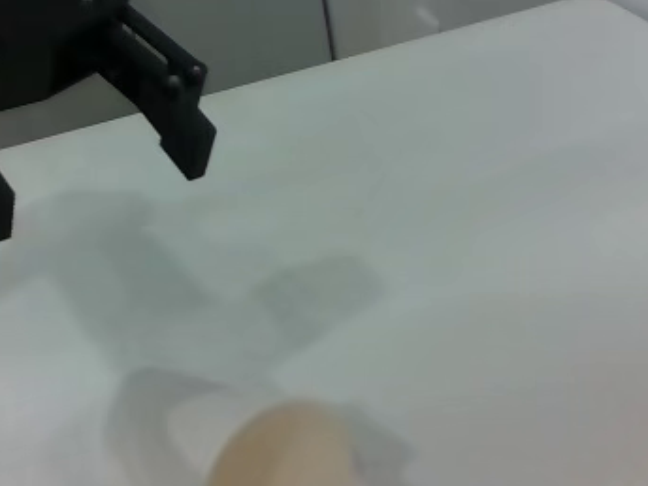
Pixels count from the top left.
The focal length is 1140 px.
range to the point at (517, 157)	26.9 in
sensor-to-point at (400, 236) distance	24.6 in
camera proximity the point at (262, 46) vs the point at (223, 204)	The point at (223, 204)
